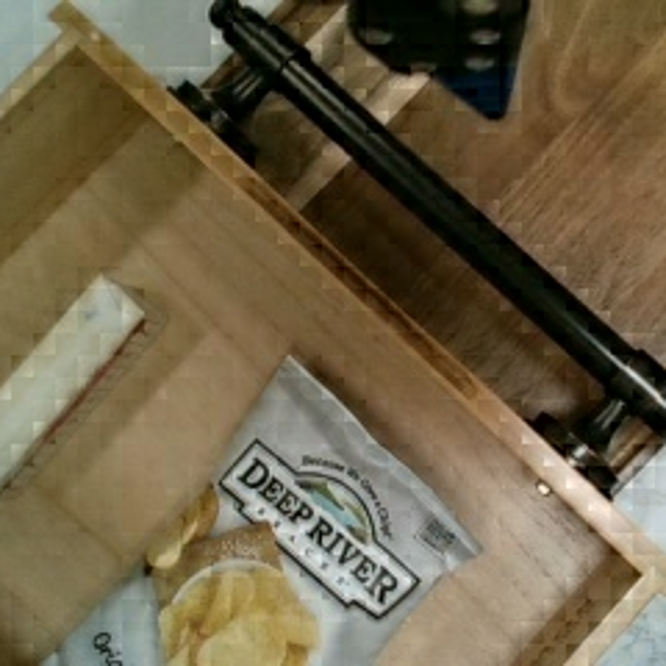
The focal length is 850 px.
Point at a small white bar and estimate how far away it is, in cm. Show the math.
Pixel: (43, 387)
Opposite edges: (20, 367), (68, 409)
Apparent size = √((68 − 20)² + (409 − 367)²) = 64 px
Actual size ≈ 3.0 cm
Depth = focal length × actual size ÷ apparent size = 850 × 3.0 ÷ 64 = 39.8 cm
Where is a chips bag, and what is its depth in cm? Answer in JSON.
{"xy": [298, 542], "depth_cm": 38.6}
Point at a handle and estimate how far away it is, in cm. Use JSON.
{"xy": [467, 237], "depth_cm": 38.0}
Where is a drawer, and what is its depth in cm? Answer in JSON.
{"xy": [203, 320], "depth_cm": 43.7}
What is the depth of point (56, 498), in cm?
42.7
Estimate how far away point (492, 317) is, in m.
0.44
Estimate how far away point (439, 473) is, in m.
0.42
